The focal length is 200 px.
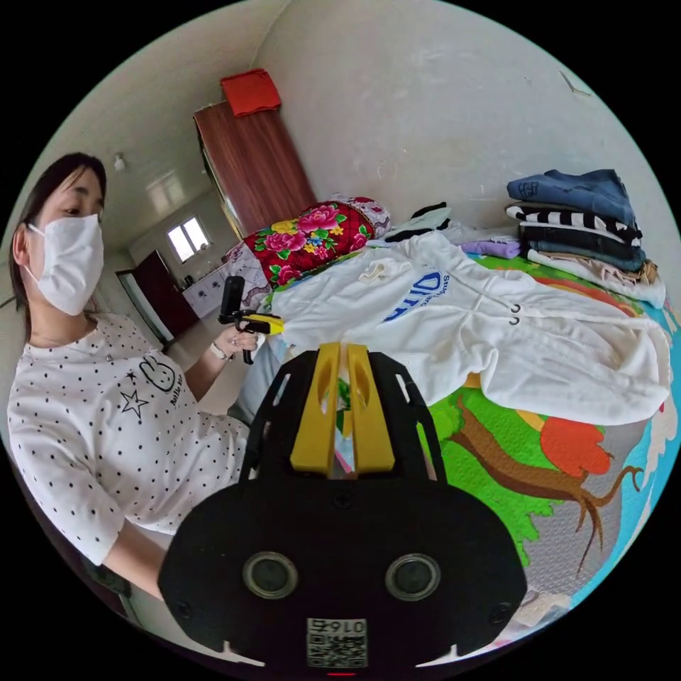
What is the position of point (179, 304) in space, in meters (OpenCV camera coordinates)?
(-3.535, -0.887, 3.409)

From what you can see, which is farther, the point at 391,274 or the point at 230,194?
the point at 230,194

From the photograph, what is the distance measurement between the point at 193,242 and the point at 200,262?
0.533 metres

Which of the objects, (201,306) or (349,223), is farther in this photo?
(201,306)

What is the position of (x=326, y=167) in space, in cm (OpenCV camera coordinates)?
(-12.8, -136.1, 117.4)

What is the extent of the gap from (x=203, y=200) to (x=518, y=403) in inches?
213.38

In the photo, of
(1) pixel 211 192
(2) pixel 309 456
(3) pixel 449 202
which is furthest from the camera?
(1) pixel 211 192

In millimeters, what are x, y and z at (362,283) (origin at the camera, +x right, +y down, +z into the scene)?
(61, -196, 609)

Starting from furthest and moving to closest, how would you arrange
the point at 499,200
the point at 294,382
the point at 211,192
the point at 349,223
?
1. the point at 211,192
2. the point at 349,223
3. the point at 499,200
4. the point at 294,382

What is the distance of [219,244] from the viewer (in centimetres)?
358.5

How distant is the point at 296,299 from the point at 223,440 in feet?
1.686

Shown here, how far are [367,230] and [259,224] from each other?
0.953 meters

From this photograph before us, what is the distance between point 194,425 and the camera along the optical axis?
1.099 feet

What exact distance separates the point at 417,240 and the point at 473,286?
0.362 meters

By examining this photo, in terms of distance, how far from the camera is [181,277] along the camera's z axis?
341.2 centimetres

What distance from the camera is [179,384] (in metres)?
0.341

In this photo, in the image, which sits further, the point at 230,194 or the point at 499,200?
the point at 230,194

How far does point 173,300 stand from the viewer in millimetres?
3311

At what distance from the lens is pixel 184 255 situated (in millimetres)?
3352

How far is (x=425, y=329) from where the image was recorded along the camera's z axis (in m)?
0.319

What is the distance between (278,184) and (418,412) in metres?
1.912

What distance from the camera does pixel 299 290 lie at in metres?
0.742

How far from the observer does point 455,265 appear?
0.444 meters
